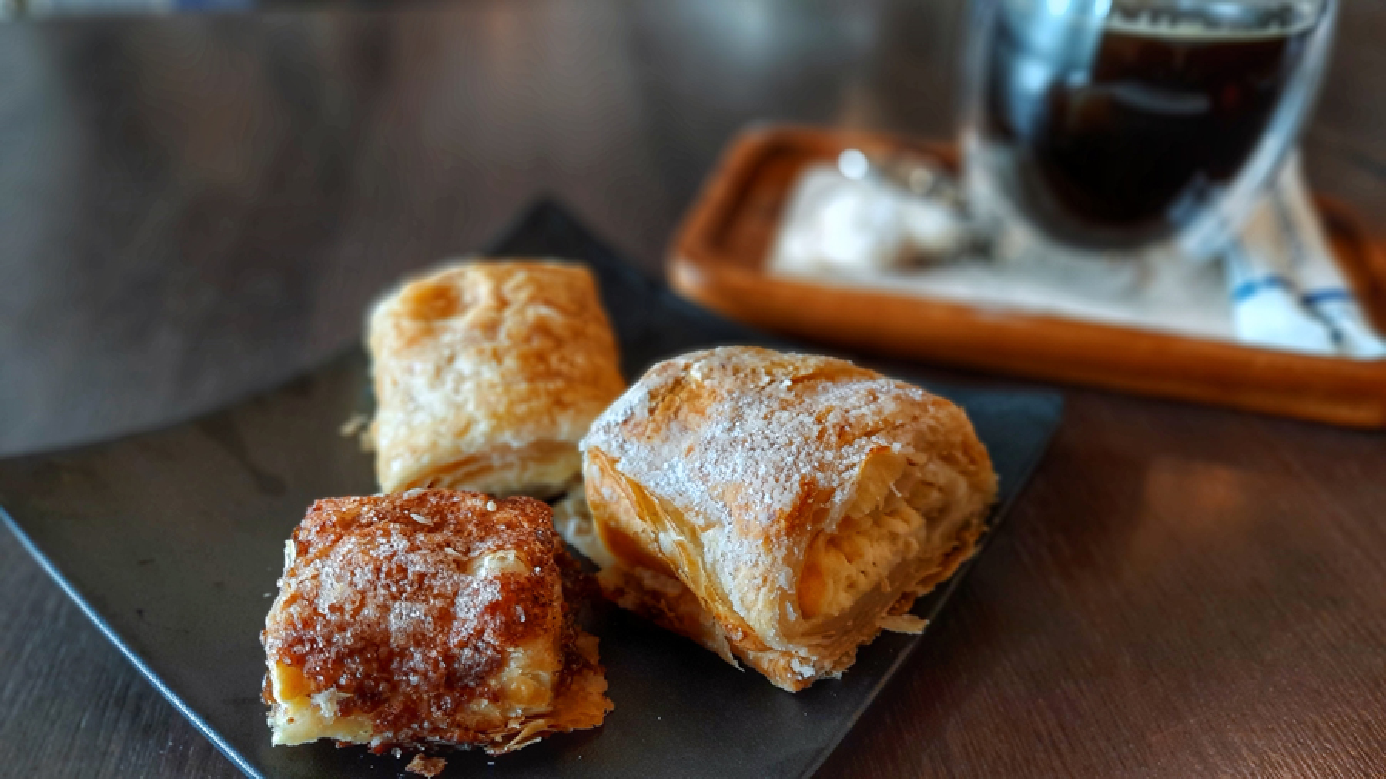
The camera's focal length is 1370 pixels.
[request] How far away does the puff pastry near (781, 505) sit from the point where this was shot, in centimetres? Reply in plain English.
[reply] The z-distance from the camera to the puff pastry near (781, 505) is 22.6 cm.
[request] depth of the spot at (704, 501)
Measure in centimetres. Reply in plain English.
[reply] The range from the camera to the spot at (704, 501) is 23.3 cm.
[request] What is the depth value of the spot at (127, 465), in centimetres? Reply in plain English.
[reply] In camera coordinates, the spot at (127, 465) has a depth of 27.7 cm.
